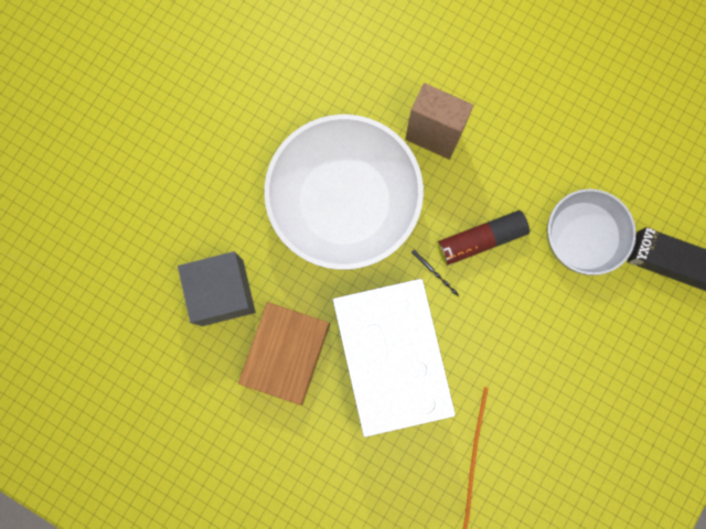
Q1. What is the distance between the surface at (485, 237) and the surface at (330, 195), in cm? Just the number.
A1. 12.7

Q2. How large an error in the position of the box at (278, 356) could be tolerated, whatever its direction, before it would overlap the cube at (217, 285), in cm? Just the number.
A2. 0.8

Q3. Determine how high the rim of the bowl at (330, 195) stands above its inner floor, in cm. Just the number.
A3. 3.1

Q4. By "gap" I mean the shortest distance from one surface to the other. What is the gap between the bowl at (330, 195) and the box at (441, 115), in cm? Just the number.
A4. 1.2

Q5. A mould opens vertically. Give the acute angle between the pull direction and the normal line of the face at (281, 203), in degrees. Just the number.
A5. 52

